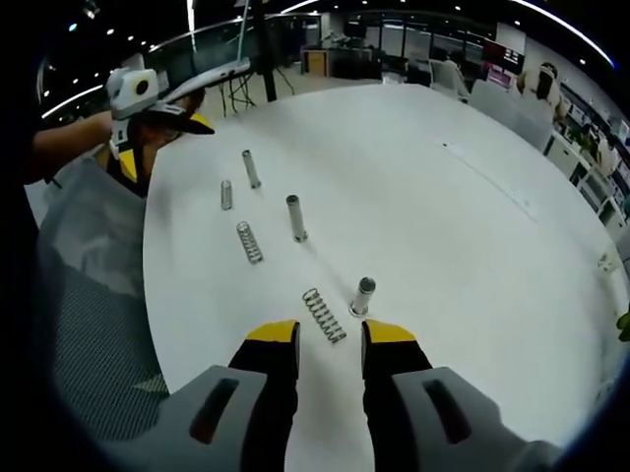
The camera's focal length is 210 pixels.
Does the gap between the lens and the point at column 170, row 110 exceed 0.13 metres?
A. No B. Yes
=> B
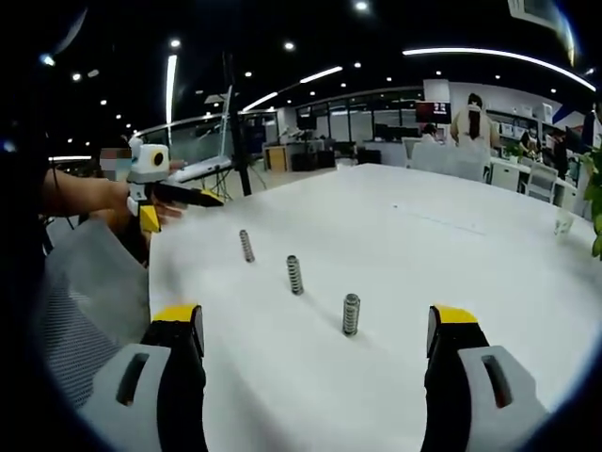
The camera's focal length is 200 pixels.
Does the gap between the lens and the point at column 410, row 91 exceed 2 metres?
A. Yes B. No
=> A
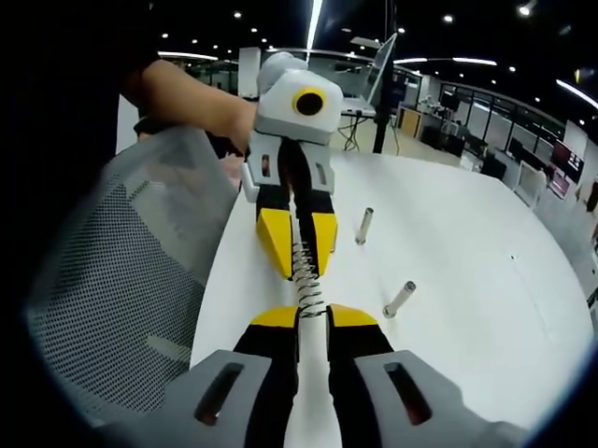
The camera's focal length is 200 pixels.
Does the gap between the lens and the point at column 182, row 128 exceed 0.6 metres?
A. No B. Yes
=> A
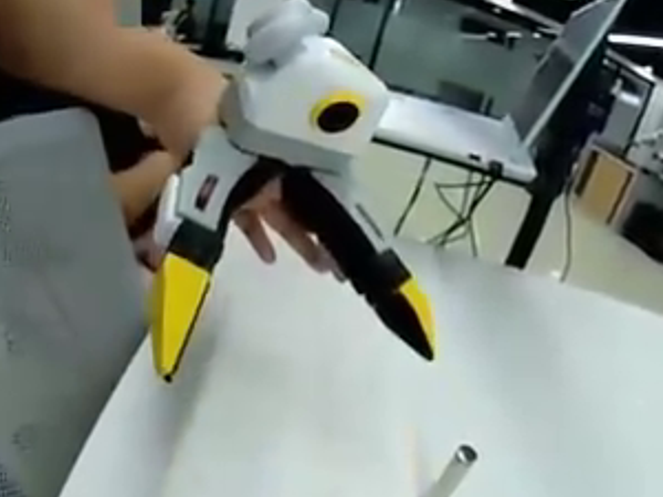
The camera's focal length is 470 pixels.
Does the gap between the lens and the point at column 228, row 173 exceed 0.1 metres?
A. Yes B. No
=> A
